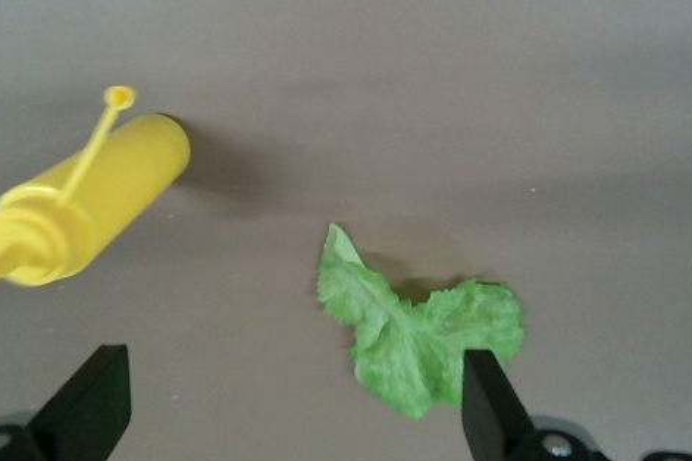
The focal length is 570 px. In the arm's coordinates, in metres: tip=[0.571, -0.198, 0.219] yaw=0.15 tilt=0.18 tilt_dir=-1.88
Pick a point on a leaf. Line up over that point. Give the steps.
Leaf: pixel (409, 350)
Going straight down, the gripper lands at: (345, 153)
Gap right in the picture ≈ 0.045 m
Gap up in the picture ≈ -0.139 m
Picture right, in the arm's axes = (cos(yaw), sin(yaw)) = (cos(0.15), sin(0.15)) = (0.989, 0.149)
Picture up, in the arm's axes = (-sin(yaw), cos(yaw)) = (-0.149, 0.989)
Move = gap right * picture right + gap up * picture up = 0.045 * (0.989, 0.149) + (-0.139) * (-0.149, 0.989) = (0.065, -0.131) m
Target = tip + move = (0.571, -0.198) + (0.065, -0.131) = (0.636, -0.329) m
Length of the move = sqrt(0.065^2 + (-0.131)^2) = 0.146 m
Lined up already (within 0.02 m)? 0.146 >= 0.02, so no
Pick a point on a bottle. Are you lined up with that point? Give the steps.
Bottle: pixel (52, 222)
Going straight down, the gripper lands at: (345, 153)
Gap right in the picture ≈ -0.116 m
Gap up in the picture ≈ 0.010 m (measured in the arm's xy plane; from this camera angle, the point appears below the landing spot)
Picture right, in the arm's axes = (cos(yaw), sin(yaw)) = (cos(0.15), sin(0.15)) = (0.989, 0.149)
Picture up, in the arm's axes = (-sin(yaw), cos(yaw)) = (-0.149, 0.989)
Move = gap right * picture right + gap up * picture up = -0.116 * (0.989, 0.149) + 0.010 * (-0.149, 0.989) = (-0.116, -0.007) m
Target = tip + move = (0.571, -0.198) + (-0.116, -0.007) = (0.455, -0.205) m
Length of the move = sqrt((-0.116)^2 + (-0.007)^2) = 0.116 m
Lined up (within 0.02 m)? 0.116 >= 0.02, so no
